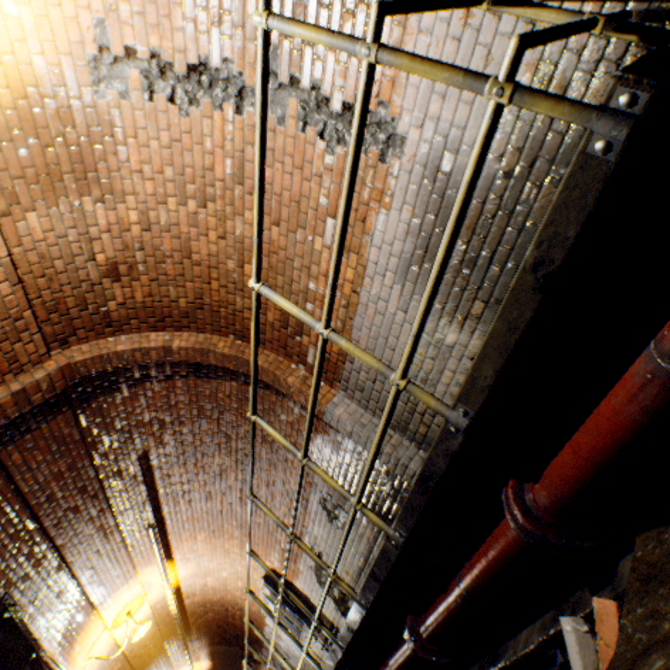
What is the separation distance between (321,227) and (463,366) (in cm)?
167

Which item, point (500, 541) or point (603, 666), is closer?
point (603, 666)

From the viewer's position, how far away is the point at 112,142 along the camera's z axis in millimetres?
3661

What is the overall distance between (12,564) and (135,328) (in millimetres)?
3660

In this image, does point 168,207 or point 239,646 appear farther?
point 239,646

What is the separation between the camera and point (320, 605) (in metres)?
4.48

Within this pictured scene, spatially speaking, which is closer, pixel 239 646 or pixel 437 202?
pixel 437 202

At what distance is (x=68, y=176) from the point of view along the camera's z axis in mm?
3741

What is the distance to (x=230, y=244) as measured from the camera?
14.6ft

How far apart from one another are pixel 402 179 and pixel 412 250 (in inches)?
21.8

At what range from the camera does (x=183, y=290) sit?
16.1 feet

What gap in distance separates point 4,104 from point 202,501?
7026mm

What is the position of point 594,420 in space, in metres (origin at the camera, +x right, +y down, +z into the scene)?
(0.95, 0.30, 1.74)

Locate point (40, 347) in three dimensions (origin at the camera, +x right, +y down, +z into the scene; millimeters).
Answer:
(-3023, 107, 4574)

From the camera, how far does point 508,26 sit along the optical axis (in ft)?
7.63

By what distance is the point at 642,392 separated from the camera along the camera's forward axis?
1527 millimetres

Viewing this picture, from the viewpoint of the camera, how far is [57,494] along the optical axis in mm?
6036

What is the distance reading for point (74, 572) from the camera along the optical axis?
24.2 ft

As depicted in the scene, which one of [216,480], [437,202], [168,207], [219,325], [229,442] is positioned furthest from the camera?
[216,480]

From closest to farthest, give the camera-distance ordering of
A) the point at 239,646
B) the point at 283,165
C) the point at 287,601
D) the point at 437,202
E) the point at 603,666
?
the point at 603,666 → the point at 437,202 → the point at 283,165 → the point at 287,601 → the point at 239,646

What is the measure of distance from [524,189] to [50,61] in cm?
348

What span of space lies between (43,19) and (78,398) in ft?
13.4

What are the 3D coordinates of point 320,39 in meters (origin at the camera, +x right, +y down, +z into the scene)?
(-0.05, -1.04, 1.50)
